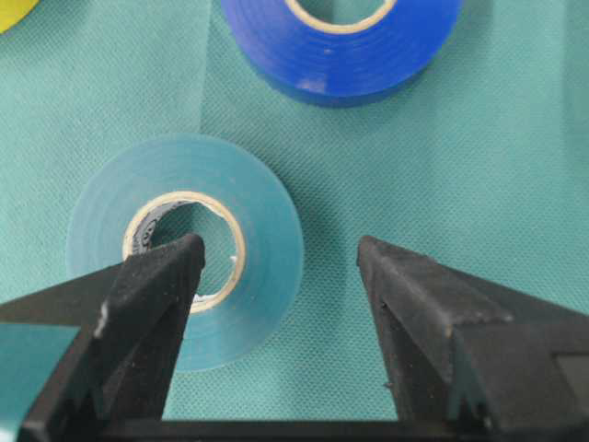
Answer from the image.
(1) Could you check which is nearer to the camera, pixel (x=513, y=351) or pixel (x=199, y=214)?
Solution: pixel (x=513, y=351)
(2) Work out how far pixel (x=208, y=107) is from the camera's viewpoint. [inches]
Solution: 7.9 inches
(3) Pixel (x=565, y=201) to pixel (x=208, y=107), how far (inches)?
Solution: 4.8 inches
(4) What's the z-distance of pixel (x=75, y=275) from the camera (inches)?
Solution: 7.3 inches
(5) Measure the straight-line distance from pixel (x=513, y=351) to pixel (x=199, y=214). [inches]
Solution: 5.3 inches
